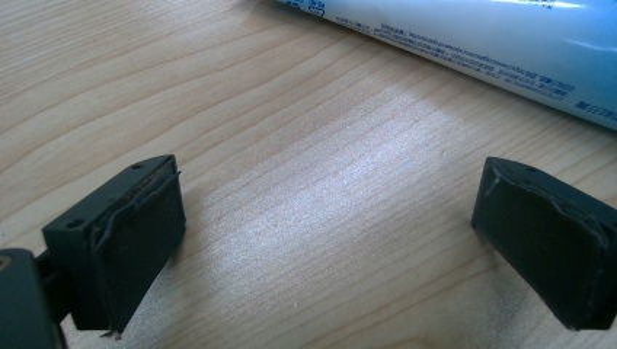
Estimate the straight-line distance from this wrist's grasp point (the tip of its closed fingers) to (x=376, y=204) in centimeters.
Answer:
1.5

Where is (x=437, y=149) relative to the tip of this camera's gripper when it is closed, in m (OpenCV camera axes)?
(0.036, -0.016, 0.000)

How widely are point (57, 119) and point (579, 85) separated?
7.12 inches

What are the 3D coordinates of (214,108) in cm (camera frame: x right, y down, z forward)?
(-3.4, -2.4, 11.7)

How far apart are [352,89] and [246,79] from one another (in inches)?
1.63

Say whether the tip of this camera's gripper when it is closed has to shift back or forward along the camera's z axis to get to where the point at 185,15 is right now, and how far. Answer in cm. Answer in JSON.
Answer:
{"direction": "forward", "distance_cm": 2.2}

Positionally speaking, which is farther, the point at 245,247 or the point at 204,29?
the point at 204,29

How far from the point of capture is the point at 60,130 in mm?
112

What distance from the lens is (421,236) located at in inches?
3.94

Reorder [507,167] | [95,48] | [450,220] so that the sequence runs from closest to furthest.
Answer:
[507,167] → [450,220] → [95,48]

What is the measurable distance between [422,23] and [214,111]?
8.1cm

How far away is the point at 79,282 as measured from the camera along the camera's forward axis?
0.06 metres

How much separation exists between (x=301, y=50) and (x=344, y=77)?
22 mm

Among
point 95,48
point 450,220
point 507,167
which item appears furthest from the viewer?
point 95,48

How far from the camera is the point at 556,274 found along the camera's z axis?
67 millimetres

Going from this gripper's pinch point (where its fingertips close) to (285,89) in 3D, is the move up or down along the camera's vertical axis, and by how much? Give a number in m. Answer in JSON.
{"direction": "up", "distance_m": 0.039}

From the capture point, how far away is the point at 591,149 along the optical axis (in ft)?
0.37

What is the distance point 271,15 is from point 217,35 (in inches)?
0.99

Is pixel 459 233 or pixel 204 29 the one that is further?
pixel 204 29

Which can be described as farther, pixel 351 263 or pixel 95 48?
pixel 95 48

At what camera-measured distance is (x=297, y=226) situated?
0.10 metres

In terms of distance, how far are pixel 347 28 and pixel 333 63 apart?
2.0 centimetres

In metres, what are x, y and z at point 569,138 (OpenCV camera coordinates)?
(0.097, -0.013, 0.115)

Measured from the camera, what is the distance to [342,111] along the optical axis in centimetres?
11.8

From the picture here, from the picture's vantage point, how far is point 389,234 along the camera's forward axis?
0.328 feet

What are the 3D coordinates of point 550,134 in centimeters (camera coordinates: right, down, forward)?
(9.0, -1.5, 11.6)

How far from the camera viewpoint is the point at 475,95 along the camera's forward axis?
122mm
